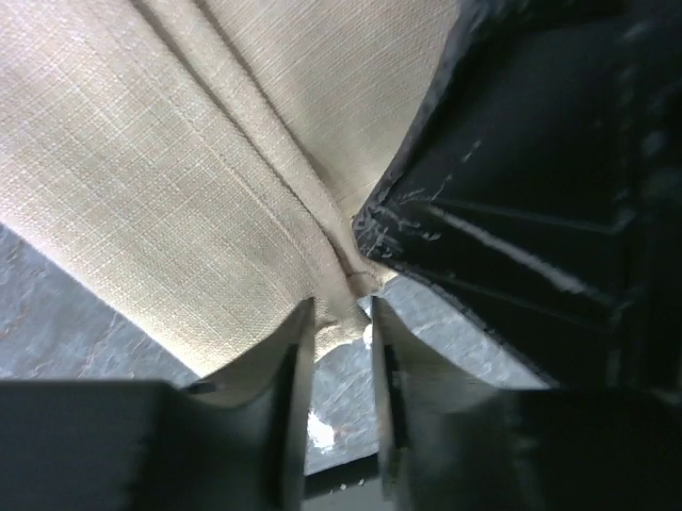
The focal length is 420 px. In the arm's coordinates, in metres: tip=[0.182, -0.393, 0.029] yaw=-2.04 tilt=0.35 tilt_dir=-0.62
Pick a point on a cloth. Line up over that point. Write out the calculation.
Cloth: pixel (195, 146)
Where the gripper would land: (342, 309)
Offset right in the image ≈ -0.042 m
Offset up in the image ≈ 0.058 m
Image right, in the arm's axes = (cos(yaw), sin(yaw)) = (cos(-2.04), sin(-2.04)) = (-0.452, -0.892)
Image up, in the arm's axes = (-sin(yaw), cos(yaw)) = (0.892, -0.452)
Move = offset right × image right + offset up × image up = -0.042 × (-0.452, -0.892) + 0.058 × (0.892, -0.452) = (0.071, 0.011) m
New position = tip + move = (0.182, -0.393) + (0.071, 0.011) = (0.253, -0.382) m
Distance to move = √(0.071² + 0.011²) = 0.072 m
Lined up before the move (within 0.02 m)? 0.072 ≥ 0.02, so no
